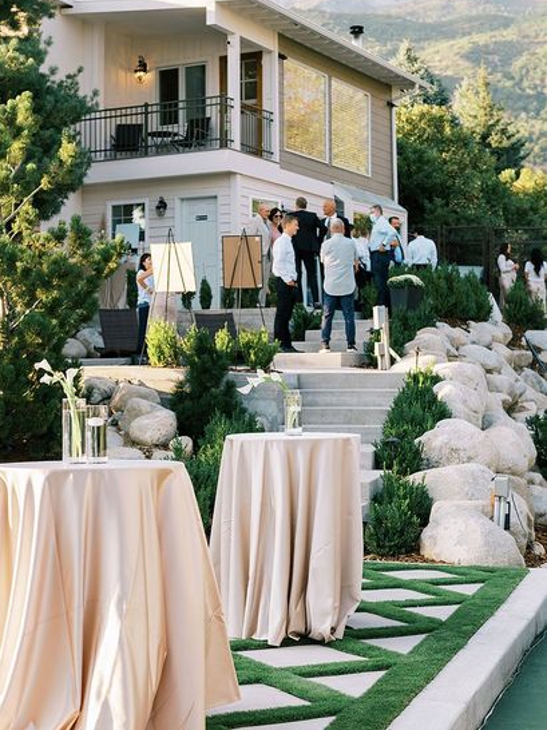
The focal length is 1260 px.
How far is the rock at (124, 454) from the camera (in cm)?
1278.1
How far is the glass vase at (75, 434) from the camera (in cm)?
525.0
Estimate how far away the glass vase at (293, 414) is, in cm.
730.9
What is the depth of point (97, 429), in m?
5.094
